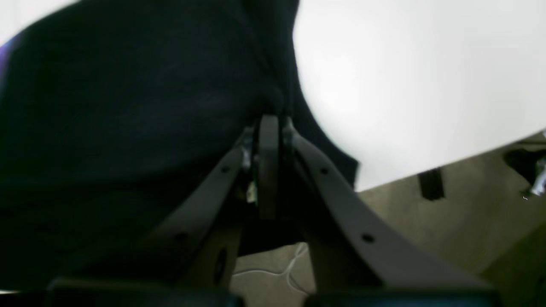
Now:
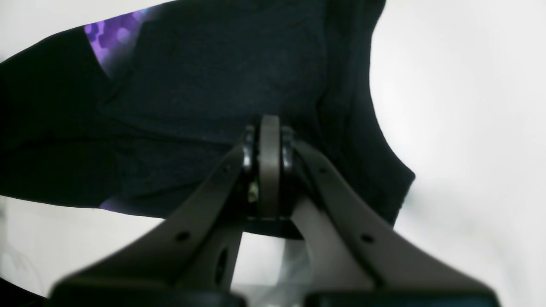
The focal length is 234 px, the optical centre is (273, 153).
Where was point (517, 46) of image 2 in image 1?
out of view
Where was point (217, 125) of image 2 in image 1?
[19, 57]
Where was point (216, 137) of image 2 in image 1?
[23, 72]
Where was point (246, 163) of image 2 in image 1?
on the gripper
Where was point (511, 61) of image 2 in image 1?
out of view
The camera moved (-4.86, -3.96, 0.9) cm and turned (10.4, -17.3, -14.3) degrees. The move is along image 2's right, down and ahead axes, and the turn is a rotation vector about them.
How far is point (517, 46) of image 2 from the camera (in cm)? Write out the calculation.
Same point in image 1: out of view, so can't triangulate
Estimated depth ≈ 15.5 cm
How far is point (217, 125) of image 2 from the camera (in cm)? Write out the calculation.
Same point in image 1: (19, 57)
Lens distortion: too large to triangulate
Estimated depth ≈ 18.6 cm
